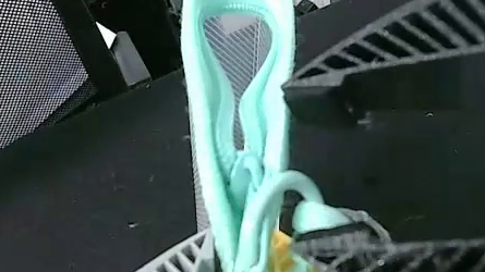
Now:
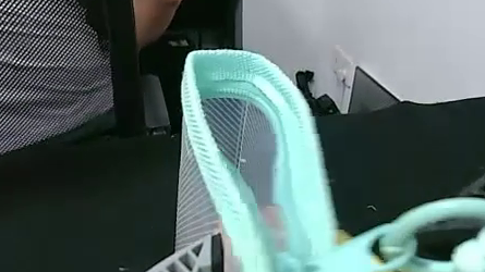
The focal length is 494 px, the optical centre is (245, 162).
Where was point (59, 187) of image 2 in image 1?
[52, 170]
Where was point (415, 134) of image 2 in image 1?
[387, 9]
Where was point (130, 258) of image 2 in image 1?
[136, 215]
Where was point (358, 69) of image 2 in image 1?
out of view
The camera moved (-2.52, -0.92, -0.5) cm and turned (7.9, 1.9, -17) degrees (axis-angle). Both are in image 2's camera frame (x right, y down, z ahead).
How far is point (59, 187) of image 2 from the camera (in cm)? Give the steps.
In image 1: (52, 170)
Lens distortion: small
Without the rotation = (52, 170) rotated by (-7.9, -1.9, 17) degrees = (28, 178)
Parallax in x = 28 - 59 = -31 px
Pixels from centre = 28 - 245 = -217 px
Depth = (focal length * move right - pixels from centre * move ahead) / parallax = (494 * (-2.52) - (-217) * (-0.5)) / (-31) = (-1244.88 - 108.5) / (-31) = -1353.38 / (-31) = 43.7 cm
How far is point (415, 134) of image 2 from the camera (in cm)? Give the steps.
In image 1: (387, 9)
Lens distortion: small
Without the rotation = (387, 9) rotated by (-7.9, -1.9, 17) degrees = (393, 125)
Parallax in x = 393 - 415 = -22 px
Pixels from centre = 393 - 245 = 148 px
Depth = (focal length * move right - pixels from centre * move ahead) / parallax = (494 * (-2.52) - 148 * (-0.5)) / (-22) = (-1244.88 - (-74)) / (-22) = -1170.88 / (-22) = 53.2 cm
